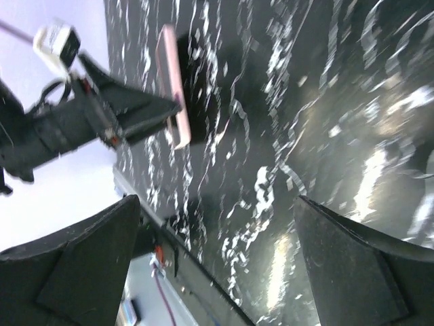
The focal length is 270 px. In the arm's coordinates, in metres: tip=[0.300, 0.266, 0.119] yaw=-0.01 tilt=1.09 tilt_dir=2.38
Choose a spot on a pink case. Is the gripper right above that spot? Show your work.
Pink case: at (173, 89)
Where the gripper would land: (327, 172)
Error right in the image ≈ -0.212 m
Error up in the image ≈ 0.073 m
Image right, in the arm's axes = (cos(yaw), sin(yaw)) = (cos(-0.01), sin(-0.01)) = (1.000, -0.010)
Image up, in the arm's axes = (-sin(yaw), cos(yaw)) = (0.010, 1.000)
Move = error right × image right + error up × image up = -0.212 × (1.000, -0.010) + 0.073 × (0.010, 1.000) = (-0.211, 0.075) m
New position = tip + move = (0.300, 0.266) + (-0.211, 0.075) = (0.089, 0.341) m
Distance to move = √((-0.211)² + 0.075²) = 0.224 m
Lined up (within 0.02 m)? 0.224 ≥ 0.02, so no
